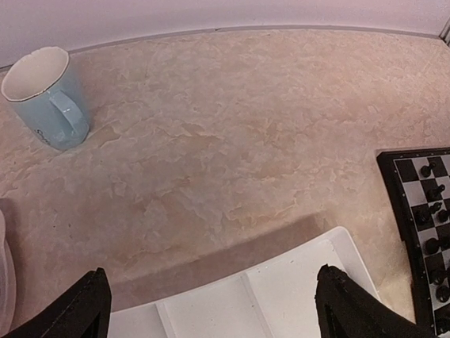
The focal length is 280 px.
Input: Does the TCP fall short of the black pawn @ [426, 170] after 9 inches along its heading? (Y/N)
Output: N
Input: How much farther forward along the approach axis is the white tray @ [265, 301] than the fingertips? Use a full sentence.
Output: To be level with the white tray @ [265, 301], the gripper must still advance 3 inches.
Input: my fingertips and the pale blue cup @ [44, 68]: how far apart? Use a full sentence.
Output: Right now, the pale blue cup @ [44, 68] is 12 inches from the gripper tips.
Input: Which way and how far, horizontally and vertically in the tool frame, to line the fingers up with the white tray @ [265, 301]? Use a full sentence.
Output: The sideways and vertical offset from the gripper's axis to the white tray @ [265, 301] is 2 inches right and 6 inches down.
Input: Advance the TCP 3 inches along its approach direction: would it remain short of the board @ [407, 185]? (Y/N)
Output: Y
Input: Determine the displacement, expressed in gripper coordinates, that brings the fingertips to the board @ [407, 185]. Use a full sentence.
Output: The fingertips will meet the board @ [407, 185] after a gripper-frame move of 9 inches right, 3 inches down and 7 inches forward.
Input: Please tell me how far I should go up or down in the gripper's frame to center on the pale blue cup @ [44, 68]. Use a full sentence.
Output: The up/down offset of the pale blue cup @ [44, 68] from the tool axis, in the end effector's frame, is 2 inches up.
